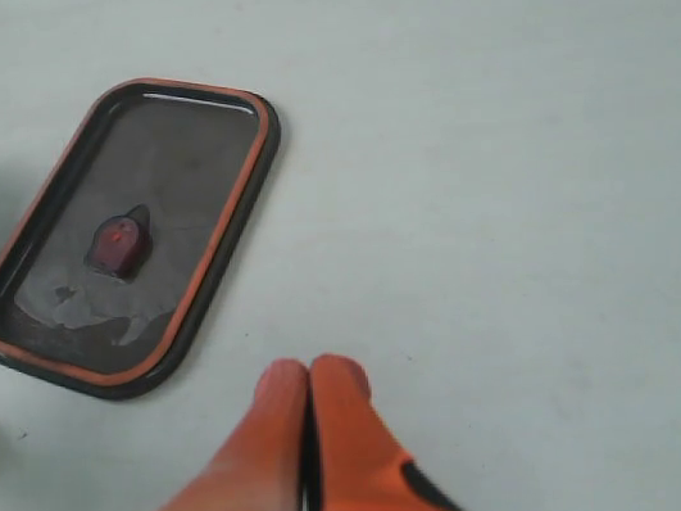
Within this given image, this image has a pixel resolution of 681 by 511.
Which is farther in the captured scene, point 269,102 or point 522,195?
point 269,102

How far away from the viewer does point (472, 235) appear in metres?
0.360

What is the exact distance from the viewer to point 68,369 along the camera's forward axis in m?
0.356

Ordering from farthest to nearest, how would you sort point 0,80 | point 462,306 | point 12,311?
point 0,80 → point 12,311 → point 462,306

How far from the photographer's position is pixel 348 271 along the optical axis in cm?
36.4

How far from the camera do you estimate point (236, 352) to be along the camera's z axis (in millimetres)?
355

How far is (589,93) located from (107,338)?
1.064ft

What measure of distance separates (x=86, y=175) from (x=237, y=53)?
5.55 inches

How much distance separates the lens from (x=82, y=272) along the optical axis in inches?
15.66

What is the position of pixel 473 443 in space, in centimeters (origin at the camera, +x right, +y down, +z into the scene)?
(6.4, 9.0, 30.9)

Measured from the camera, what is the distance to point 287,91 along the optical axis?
43.7 centimetres

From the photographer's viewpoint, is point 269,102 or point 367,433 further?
point 269,102

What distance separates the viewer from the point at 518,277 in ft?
1.126

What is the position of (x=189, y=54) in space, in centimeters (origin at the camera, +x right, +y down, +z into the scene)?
(-11.5, -15.3, 47.3)

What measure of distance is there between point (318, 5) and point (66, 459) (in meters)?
0.350

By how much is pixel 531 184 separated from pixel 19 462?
0.327m

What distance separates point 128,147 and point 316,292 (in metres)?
0.184

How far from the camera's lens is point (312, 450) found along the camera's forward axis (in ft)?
0.323

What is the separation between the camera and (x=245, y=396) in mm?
342

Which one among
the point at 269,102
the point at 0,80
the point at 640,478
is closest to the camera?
the point at 640,478

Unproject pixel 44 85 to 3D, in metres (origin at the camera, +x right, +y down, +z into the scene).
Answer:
(-0.234, -0.134, 0.490)

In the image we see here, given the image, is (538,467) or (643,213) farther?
(643,213)

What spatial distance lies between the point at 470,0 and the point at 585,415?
288 mm
